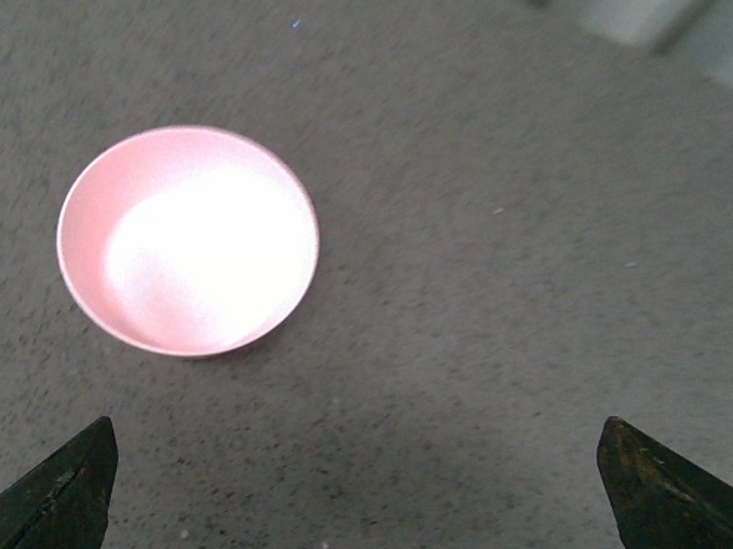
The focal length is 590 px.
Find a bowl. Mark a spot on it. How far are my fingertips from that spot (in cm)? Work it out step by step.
Where the fingertips would meet: at (342, 432), depth: about 10.0 cm
Bowl: at (189, 239), depth: about 32.5 cm
Ahead = object depth - fingertip depth = 32.5 - 10.0 = 22.5 cm
Right of the fingertips: about -6.6 cm
Down from the fingertips: about -5.6 cm
Straight-line distance = sqrt(ahead^2 + right^2 + down^2) = sqrt(22.5^2 + (-6.6)^2 + (-5.6)^2) = 24.1 cm
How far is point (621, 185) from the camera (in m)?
0.398
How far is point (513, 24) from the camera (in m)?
0.441
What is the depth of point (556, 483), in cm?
31.1
